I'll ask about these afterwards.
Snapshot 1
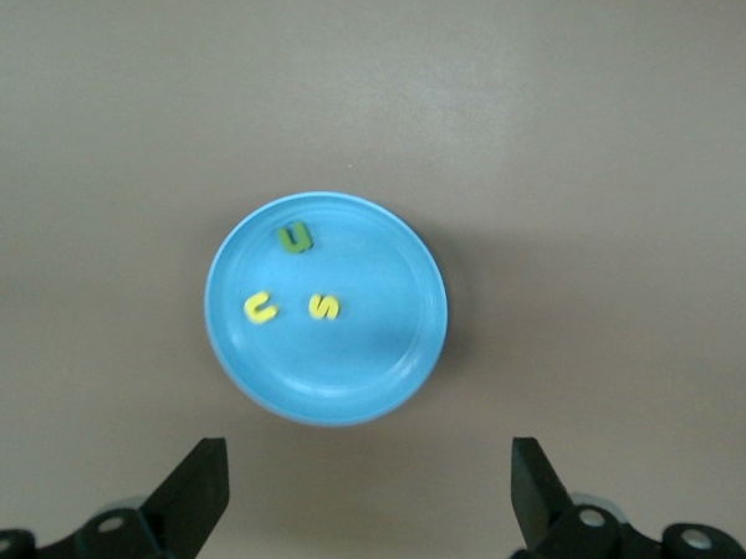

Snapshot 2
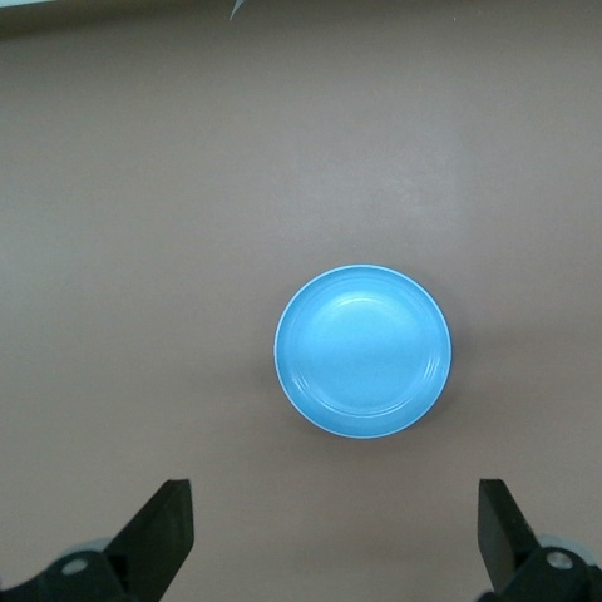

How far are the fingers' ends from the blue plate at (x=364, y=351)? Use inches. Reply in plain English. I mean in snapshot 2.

That's about 15.7 inches.

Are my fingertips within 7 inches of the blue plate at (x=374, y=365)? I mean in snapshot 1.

Nope

